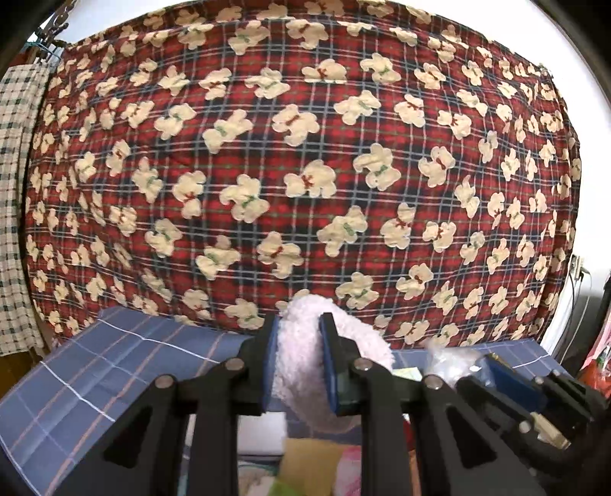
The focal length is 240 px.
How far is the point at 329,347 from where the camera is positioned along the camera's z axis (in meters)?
0.09

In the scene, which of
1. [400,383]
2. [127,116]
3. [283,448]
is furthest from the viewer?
[127,116]

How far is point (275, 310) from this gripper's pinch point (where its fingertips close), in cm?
27.3

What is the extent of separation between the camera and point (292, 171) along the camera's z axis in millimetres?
324

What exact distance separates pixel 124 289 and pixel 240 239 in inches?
13.04

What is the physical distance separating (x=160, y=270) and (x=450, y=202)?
53.8 cm

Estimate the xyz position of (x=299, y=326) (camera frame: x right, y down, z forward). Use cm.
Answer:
(0.0, 3.2, 11.2)

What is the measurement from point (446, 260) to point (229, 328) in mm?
432

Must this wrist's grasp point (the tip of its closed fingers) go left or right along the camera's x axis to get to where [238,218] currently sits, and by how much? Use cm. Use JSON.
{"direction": "left", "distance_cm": 9.1}

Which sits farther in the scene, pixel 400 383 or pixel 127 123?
pixel 127 123

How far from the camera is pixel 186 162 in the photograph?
0.32 meters

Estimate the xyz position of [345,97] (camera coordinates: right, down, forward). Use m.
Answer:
(0.075, -0.265, 0.304)

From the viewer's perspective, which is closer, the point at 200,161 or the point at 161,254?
the point at 200,161

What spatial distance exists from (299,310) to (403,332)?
1.281ft

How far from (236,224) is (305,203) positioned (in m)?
0.11

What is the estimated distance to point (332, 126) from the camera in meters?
0.31

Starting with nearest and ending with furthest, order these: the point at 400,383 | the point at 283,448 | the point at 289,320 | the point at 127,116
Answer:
the point at 400,383
the point at 289,320
the point at 283,448
the point at 127,116

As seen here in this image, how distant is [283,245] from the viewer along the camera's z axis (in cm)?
35.6

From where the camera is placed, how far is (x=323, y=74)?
298 millimetres

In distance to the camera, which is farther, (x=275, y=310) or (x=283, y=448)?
(x=275, y=310)

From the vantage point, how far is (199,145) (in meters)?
0.31

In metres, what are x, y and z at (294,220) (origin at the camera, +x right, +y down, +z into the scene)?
(-0.007, -0.060, 0.344)

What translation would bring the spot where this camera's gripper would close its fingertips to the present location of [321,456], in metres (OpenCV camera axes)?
(0.020, 0.134, 0.018)

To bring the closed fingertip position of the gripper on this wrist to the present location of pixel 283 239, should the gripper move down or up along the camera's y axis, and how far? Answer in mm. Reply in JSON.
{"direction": "up", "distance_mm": 68}

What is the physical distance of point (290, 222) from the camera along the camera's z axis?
1.129ft

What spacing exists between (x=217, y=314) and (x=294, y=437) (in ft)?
0.86

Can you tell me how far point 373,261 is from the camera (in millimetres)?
368
